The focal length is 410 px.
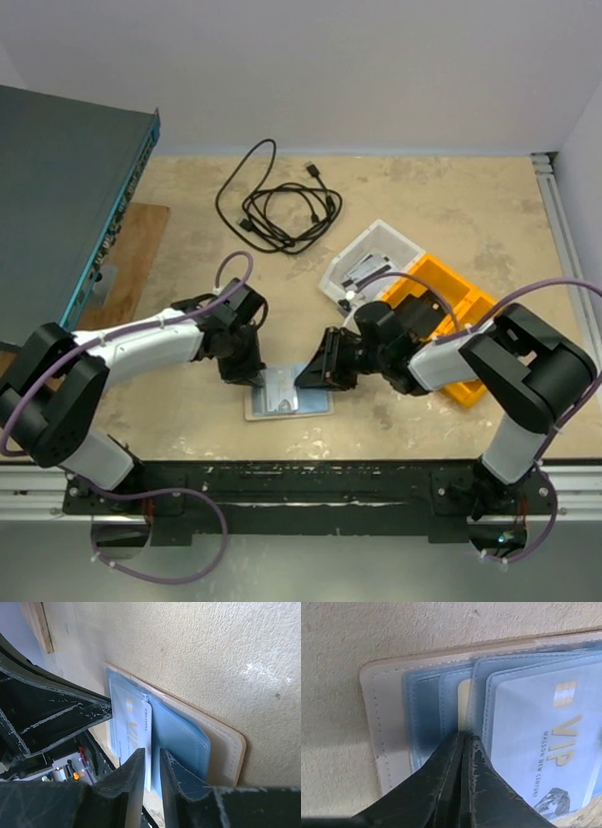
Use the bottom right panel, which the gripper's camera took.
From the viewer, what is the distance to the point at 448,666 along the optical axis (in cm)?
13.2

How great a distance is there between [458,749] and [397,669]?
3.2 centimetres

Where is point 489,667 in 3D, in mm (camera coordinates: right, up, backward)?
(13, 16, -134)

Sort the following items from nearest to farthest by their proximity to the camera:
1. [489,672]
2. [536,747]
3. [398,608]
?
[398,608] < [489,672] < [536,747]

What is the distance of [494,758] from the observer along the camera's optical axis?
0.159 m

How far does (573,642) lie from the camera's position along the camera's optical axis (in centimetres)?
13.9

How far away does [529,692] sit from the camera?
14.2cm

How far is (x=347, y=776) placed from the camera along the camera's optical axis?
15.8cm

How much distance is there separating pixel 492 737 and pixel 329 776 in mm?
62

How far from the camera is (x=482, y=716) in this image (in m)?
0.147

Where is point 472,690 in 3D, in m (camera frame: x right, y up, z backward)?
(0.007, 0.009, -0.139)

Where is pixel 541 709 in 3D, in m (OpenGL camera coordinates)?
(0.034, 0.002, -0.149)

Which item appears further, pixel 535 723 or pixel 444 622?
pixel 535 723

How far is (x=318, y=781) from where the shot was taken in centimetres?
15.6

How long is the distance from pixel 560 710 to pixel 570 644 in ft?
0.087

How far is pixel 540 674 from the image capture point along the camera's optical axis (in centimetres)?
13.9

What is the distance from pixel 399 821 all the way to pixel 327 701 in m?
0.068

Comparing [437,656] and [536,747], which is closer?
[437,656]

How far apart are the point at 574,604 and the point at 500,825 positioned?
8.4cm

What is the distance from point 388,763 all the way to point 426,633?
0.180ft

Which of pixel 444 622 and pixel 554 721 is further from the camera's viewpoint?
pixel 554 721

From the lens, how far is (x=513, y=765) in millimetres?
164

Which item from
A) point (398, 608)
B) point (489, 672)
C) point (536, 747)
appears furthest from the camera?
point (536, 747)
